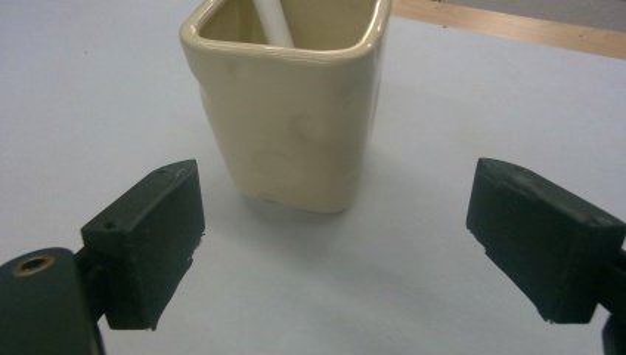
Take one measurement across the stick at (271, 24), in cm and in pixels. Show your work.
Actual size ≈ 1.2 cm
Edges: (263, 27), (285, 19)
Apparent size = √((285 - 263)² + (27 - 19)²) = 23 px
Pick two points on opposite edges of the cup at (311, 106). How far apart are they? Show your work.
Actual size ≈ 7.8 cm
Edges: (204, 106), (375, 106)
Apparent size = 375 - 204 = 171 px
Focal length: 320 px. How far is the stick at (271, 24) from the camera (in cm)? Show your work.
Depth = focal length × actual size / apparent size = 320 × 1.2 / 23 = 16.7 cm
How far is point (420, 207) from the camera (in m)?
0.202
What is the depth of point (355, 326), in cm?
16.1
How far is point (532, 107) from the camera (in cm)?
25.6
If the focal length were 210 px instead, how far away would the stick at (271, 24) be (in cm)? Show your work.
Depth = focal length × actual size / apparent size = 210 × 1.2 / 23 = 11.0 cm
